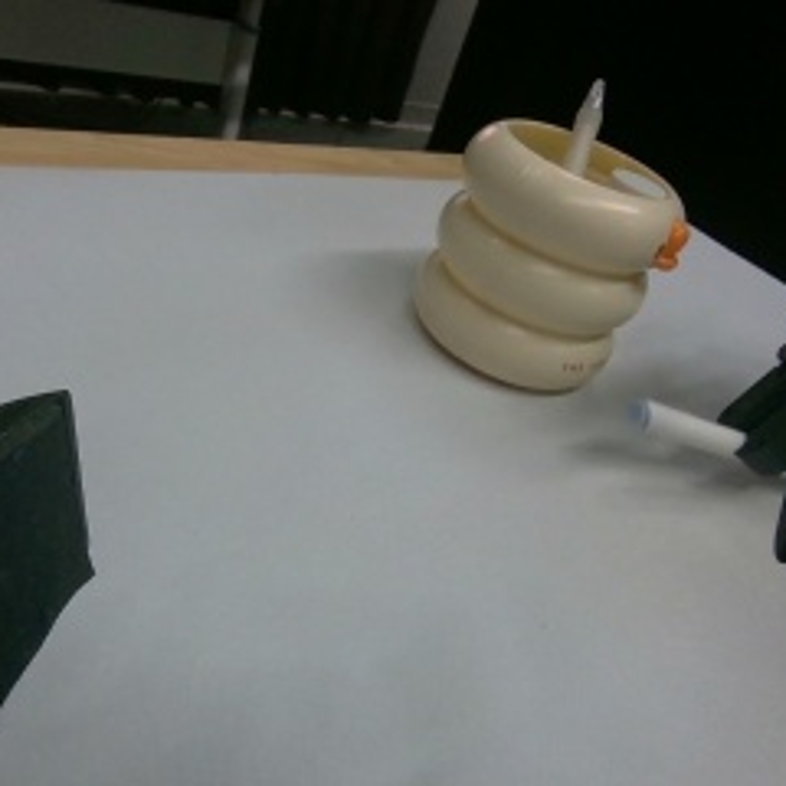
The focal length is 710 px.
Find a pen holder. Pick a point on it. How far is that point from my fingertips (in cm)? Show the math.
Where the fingertips would meet: pixel (428, 435), depth ≈ 11.2 cm
Pen holder: pixel (555, 237), depth ≈ 28.6 cm
Ahead = object depth − fingertip depth = 28.6 − 11.2 = 17.4 cm
Right of the fingertips ≈ 6.8 cm
Down from the fingertips ≈ -7.0 cm
Distance = √(ahead² + right² + down²) = √(17.4² + 6.8² + (-7.0)²) = 19.9 cm
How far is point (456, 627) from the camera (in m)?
0.215
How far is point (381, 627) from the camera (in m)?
0.206
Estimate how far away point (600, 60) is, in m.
1.164
